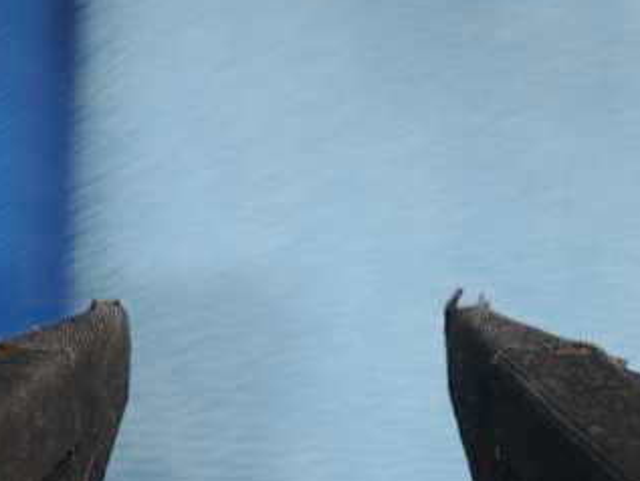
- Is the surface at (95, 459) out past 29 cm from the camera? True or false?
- False.
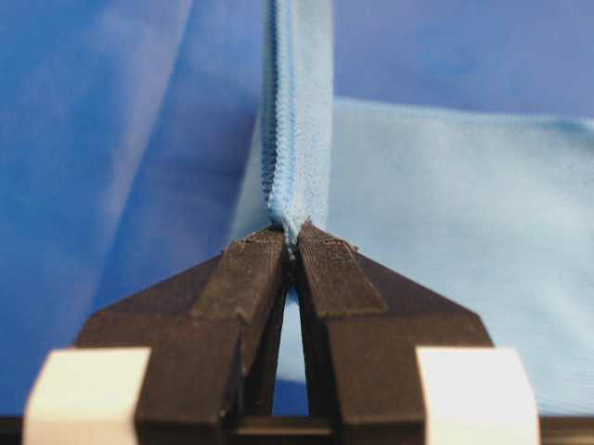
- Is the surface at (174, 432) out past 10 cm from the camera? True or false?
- False.
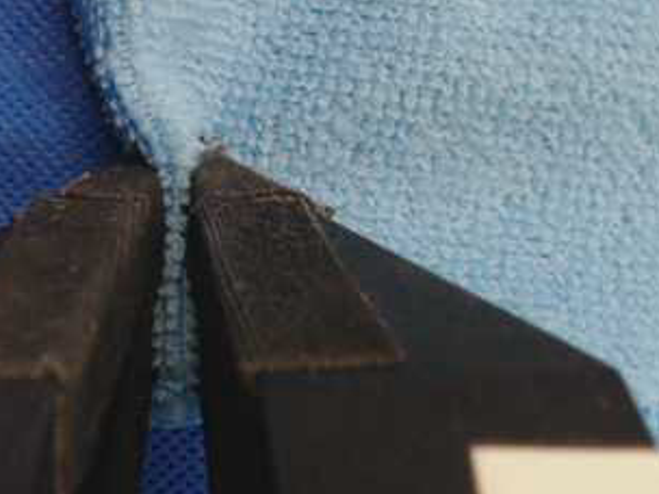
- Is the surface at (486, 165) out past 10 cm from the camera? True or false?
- True.
